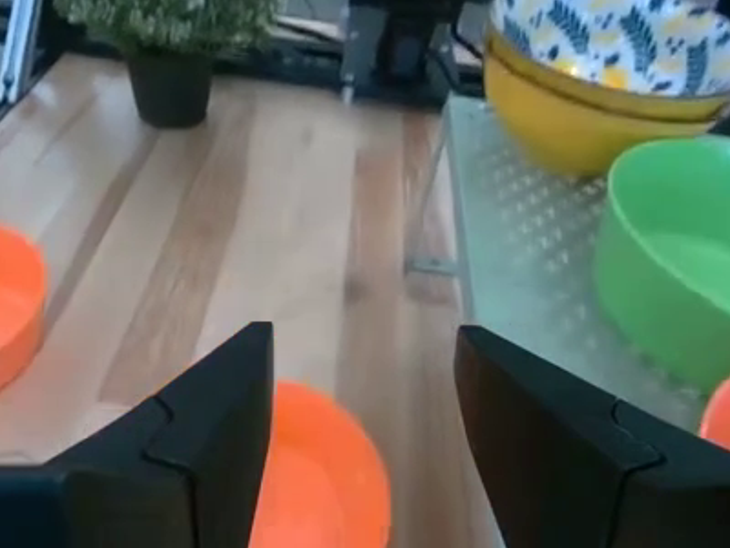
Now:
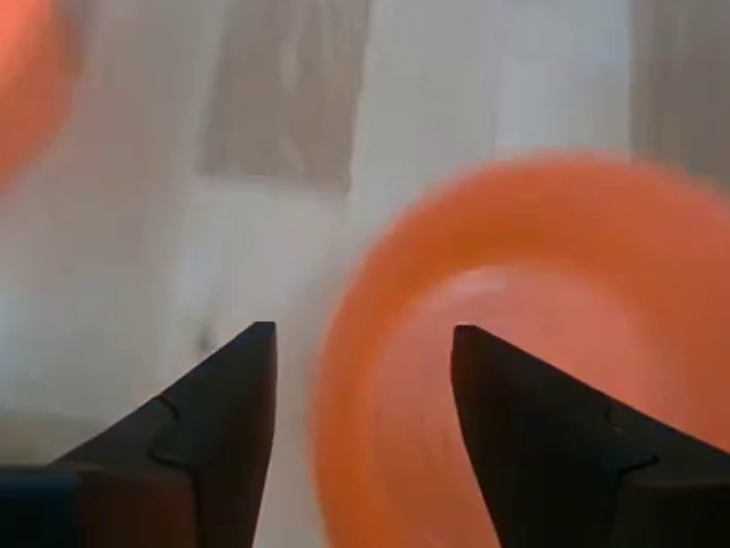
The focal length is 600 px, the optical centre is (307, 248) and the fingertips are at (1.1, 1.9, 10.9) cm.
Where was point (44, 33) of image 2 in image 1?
[30, 329]
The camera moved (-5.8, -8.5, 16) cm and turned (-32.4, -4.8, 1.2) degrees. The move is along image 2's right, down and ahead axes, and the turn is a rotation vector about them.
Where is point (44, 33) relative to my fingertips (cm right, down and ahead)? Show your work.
Match in image 1: (30, 329)
Lens distortion: too large to triangulate
Depth ≈ 16.1 cm
Right of the camera = (x − centre x) × depth / focal length = (44 − 307) × 16.1 / 600 = -7.1 cm
Down from the camera = (y − centre y) × depth / focal length = (33 − 248) × 16.1 / 600 = -5.8 cm
From the fingertips = (right, down, depth) − fingertips = (-7.1, -5.8, 16.1) − (1.1, 1.9, 10.9) = (-8.2, -7.7, 5.2) cm
Between the fingers? no
